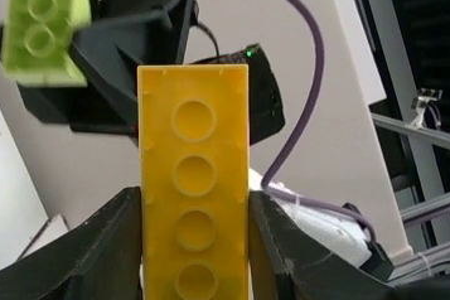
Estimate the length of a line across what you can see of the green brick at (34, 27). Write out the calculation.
Actual span ≈ 3.0 cm
Edge pixels: (5, 27), (76, 27)
Span in pixels = 76 - 5 = 71 px
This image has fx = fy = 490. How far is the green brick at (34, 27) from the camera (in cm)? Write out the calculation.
Distance = focal length · actual span / span in pixels = 490 · 3.0 / 71 = 20.7 cm
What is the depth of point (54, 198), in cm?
78.0
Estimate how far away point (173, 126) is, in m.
0.14
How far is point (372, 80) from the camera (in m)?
2.02
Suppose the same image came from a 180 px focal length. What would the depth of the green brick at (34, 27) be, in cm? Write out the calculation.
Distance = focal length · actual span / span in pixels = 180 · 3.0 / 71 = 7.6 cm
